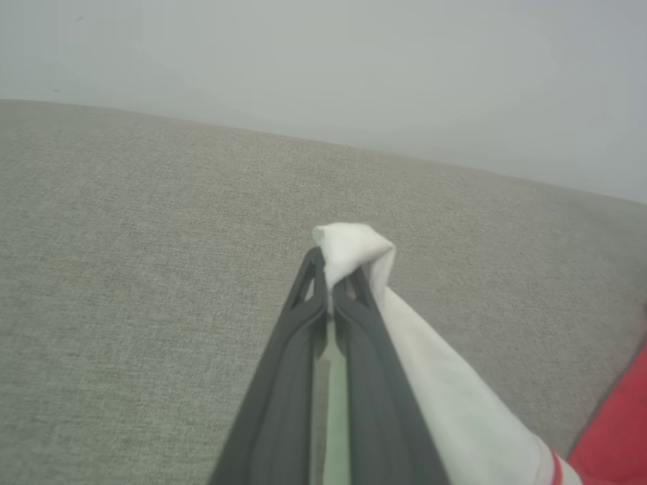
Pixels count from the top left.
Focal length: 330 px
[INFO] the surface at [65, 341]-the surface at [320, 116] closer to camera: The surface at [65, 341].
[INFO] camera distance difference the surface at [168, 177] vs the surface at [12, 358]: 5 in.
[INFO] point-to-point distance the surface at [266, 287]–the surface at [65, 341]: 4 in.
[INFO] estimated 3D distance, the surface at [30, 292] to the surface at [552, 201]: 19 in.
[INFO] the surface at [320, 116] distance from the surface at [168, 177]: 13 in.
